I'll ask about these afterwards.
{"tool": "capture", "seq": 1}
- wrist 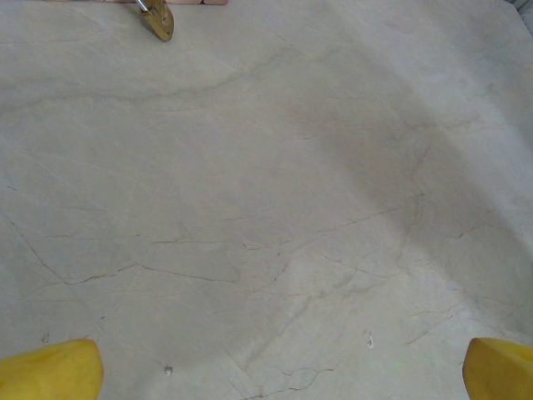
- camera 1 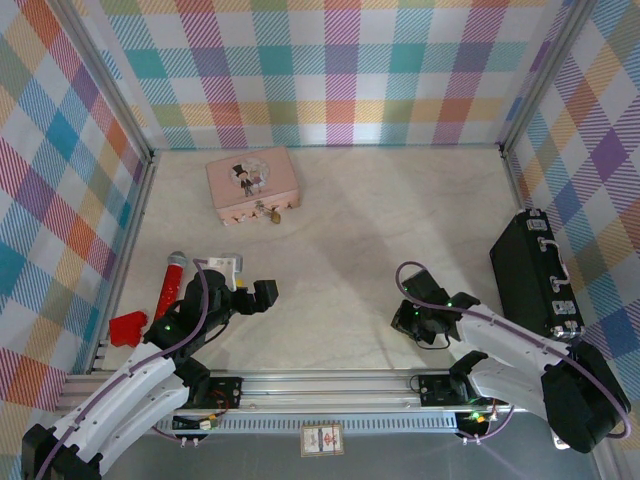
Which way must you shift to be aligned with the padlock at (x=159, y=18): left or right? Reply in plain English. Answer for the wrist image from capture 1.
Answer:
Looks like left.
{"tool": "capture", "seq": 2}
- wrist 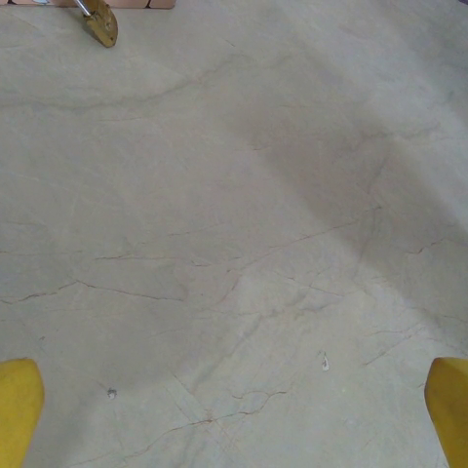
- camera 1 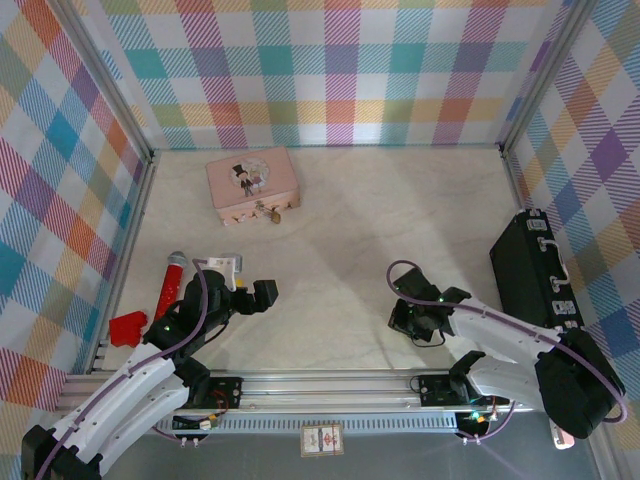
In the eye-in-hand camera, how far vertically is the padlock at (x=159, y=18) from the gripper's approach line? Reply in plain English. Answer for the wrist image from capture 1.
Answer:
I'd say 9.1 centimeters up.
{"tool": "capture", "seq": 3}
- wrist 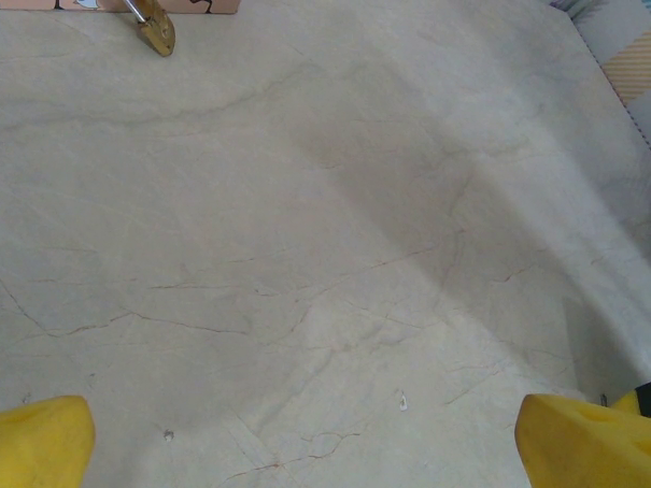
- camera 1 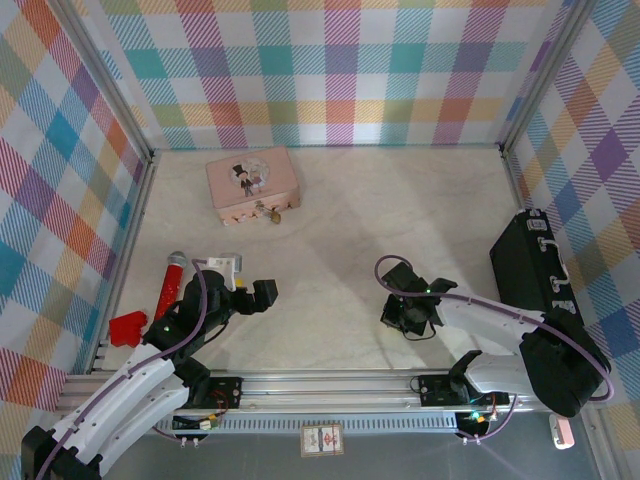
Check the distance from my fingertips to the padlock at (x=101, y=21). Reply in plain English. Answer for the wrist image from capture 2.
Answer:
Distance is 26.5 centimeters.
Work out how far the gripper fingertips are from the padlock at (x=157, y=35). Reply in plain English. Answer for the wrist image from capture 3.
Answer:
Roughly 26.5 centimeters.
